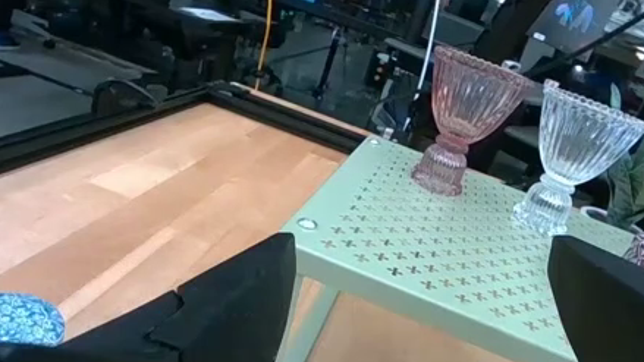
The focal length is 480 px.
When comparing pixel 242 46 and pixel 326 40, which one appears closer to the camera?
pixel 242 46

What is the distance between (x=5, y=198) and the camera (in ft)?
1.35

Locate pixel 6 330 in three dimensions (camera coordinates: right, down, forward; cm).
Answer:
(-15.2, 7.2, 24.9)

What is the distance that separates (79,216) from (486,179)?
33.9 cm

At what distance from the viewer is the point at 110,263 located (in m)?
0.38

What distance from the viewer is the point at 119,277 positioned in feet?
1.20

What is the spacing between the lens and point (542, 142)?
0.29 m

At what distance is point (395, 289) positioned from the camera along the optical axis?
0.20m

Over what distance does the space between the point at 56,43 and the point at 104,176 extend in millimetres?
3751

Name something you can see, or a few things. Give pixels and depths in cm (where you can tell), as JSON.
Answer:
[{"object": "clear cup", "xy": [571, 153]}, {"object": "wooden table", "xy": [125, 198], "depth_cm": 46.4}, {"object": "green board", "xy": [490, 263], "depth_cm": 24.3}, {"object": "pink cup", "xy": [461, 116], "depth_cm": 29.1}]

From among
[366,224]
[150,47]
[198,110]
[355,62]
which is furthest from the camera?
[150,47]

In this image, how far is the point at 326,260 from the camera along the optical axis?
204mm

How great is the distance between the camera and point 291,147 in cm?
71.8

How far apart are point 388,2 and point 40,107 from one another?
201.3 cm

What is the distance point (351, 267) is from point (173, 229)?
0.28 metres

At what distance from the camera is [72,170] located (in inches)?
18.92

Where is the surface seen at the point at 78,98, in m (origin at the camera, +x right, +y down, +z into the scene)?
(-1.400, -0.480, 2.912)

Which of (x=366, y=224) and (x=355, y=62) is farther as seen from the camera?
(x=355, y=62)
